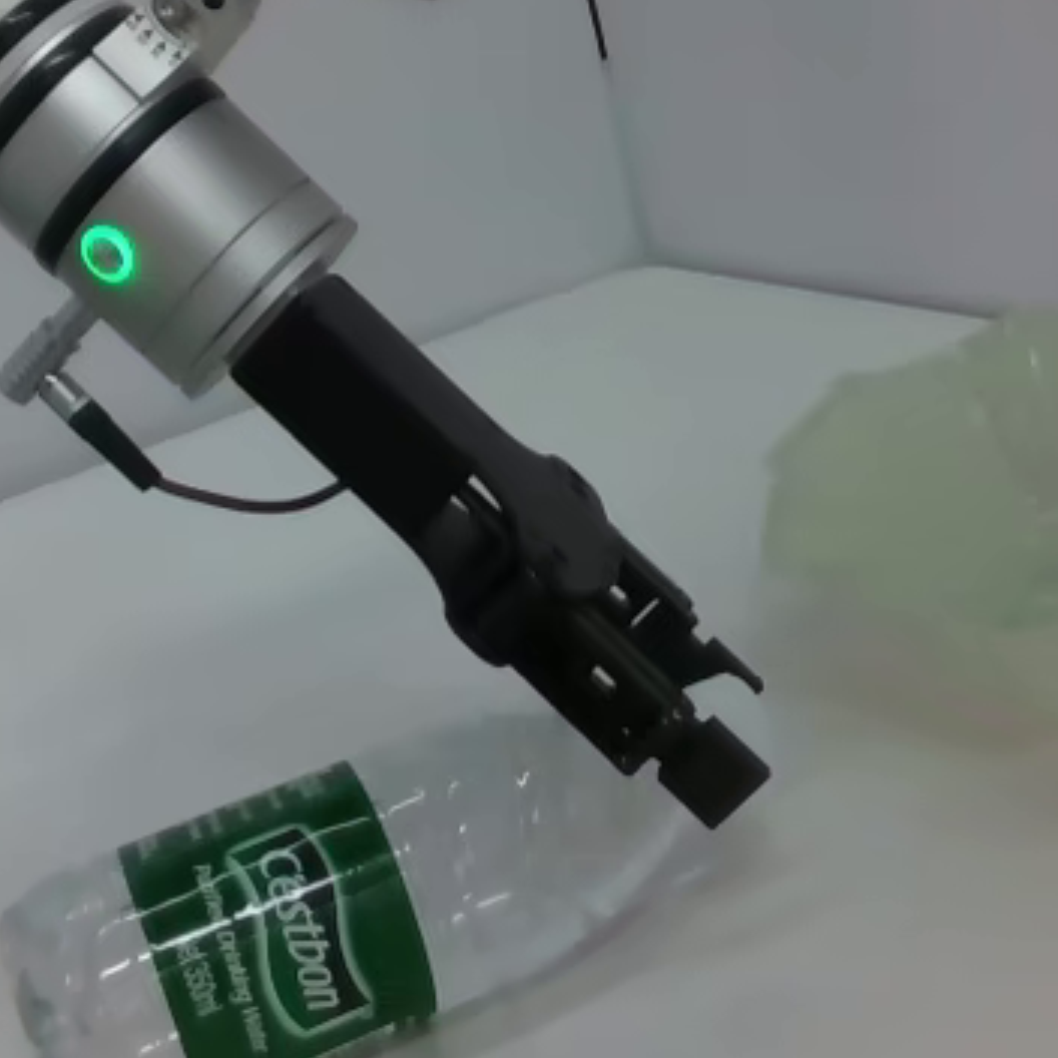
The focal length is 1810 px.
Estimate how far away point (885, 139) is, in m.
0.805
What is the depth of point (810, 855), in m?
0.446
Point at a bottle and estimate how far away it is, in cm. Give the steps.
Location: (253, 945)
Edge pixels: (293, 783), (409, 1027)
Apparent size = sqrt((409 - 293)^2 + (1027 - 783)^2) = 270 px
True size: about 5.8 cm
Depth = focal length * true size / apparent size = 1810 * 5.8 / 270 = 38.9 cm
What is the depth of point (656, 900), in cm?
44.4
